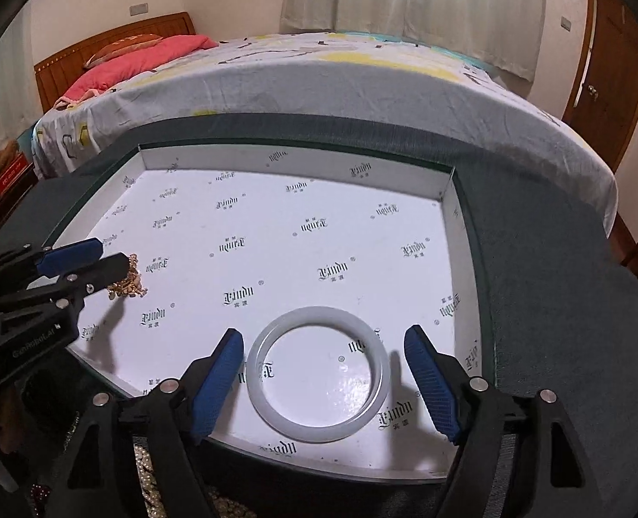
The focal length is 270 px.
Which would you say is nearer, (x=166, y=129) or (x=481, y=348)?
(x=481, y=348)

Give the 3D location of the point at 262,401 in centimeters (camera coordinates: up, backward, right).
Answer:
(-6.7, -11.0, -2.7)

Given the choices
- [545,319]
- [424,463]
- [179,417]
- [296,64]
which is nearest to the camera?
[179,417]

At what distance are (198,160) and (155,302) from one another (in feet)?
0.505

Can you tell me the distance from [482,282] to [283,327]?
10.8cm

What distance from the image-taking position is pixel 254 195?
0.685 ft

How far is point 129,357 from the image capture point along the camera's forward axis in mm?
121

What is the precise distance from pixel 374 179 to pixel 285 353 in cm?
15.5

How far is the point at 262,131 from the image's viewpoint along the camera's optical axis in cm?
32.4

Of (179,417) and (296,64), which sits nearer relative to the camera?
(179,417)

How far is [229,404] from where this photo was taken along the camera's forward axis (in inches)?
4.37

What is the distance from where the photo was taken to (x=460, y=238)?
15.7cm

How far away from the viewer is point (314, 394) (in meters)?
0.116

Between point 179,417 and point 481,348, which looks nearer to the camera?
point 179,417

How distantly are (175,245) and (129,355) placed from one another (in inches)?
3.46

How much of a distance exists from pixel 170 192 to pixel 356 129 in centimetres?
24.3

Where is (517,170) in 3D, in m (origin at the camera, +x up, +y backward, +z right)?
(0.137, -0.299, 0.299)

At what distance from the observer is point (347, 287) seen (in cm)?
15.5

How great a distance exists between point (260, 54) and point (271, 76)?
0.905ft

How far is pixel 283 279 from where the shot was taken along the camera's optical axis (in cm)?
15.8

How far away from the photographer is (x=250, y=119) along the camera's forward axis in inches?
14.23

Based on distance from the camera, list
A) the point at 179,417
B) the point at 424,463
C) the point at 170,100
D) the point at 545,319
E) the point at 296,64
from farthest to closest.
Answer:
the point at 170,100, the point at 296,64, the point at 545,319, the point at 424,463, the point at 179,417

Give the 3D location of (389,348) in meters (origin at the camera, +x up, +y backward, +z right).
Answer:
(-0.047, -0.130, 0.037)
